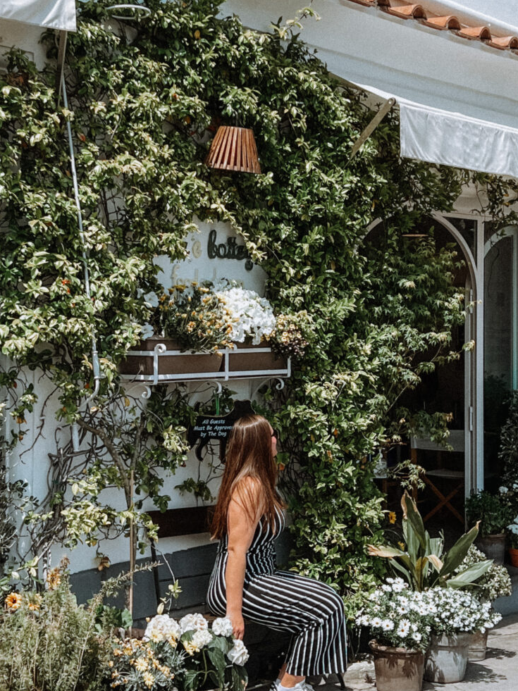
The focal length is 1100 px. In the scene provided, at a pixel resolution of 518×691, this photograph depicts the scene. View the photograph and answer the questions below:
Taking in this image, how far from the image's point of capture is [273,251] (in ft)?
22.3

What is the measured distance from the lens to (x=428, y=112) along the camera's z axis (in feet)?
22.4

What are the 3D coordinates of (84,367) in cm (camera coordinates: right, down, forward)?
(-89, 11, 558)

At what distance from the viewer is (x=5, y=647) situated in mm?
4897

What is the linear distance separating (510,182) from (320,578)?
4.11 metres

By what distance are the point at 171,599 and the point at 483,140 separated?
3.53 metres

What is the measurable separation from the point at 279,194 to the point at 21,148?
1843mm

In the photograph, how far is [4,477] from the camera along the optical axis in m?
5.58

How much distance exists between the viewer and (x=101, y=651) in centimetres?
507

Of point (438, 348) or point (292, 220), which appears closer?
point (292, 220)

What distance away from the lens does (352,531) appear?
7000 millimetres

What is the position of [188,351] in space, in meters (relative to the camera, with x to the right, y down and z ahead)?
(-0.38, 0.03, 5.94)

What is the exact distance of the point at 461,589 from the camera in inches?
291

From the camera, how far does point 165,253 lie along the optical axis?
5998 mm

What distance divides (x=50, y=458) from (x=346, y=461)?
203 centimetres

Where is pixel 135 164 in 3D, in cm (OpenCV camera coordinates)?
(-65, -96, 577)

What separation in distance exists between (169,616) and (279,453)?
146cm

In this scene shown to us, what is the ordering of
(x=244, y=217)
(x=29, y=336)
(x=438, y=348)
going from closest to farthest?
(x=29, y=336) < (x=244, y=217) < (x=438, y=348)

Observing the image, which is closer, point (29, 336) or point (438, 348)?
point (29, 336)

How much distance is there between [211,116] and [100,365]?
179cm

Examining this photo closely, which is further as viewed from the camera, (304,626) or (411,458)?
(411,458)

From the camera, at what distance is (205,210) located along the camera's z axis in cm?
637

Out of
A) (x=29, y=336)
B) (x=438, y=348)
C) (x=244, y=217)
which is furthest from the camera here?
(x=438, y=348)
